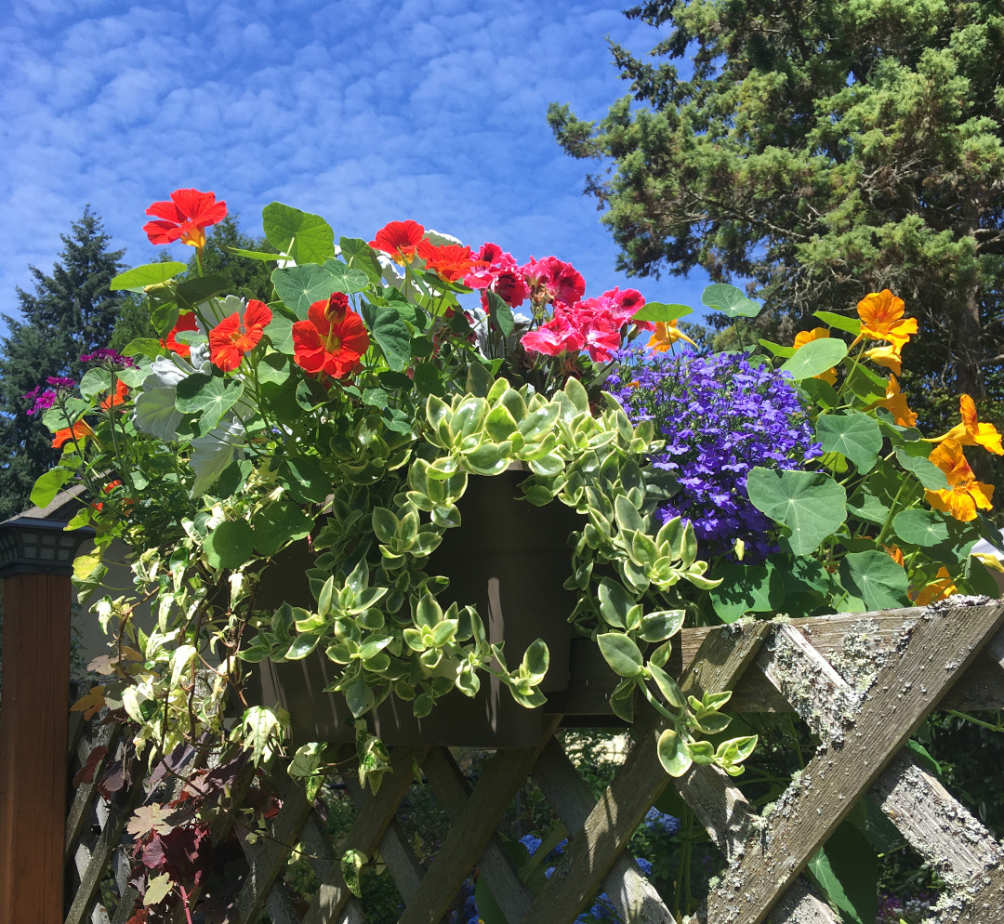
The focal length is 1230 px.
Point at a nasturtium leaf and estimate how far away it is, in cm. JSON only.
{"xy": [799, 503], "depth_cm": 89.1}
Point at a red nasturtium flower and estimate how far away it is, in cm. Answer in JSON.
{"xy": [330, 338], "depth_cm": 86.9}
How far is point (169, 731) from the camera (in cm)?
109.4
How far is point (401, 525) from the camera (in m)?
0.86
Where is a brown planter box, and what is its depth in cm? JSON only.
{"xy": [481, 576], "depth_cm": 88.9}
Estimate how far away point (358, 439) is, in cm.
90.4
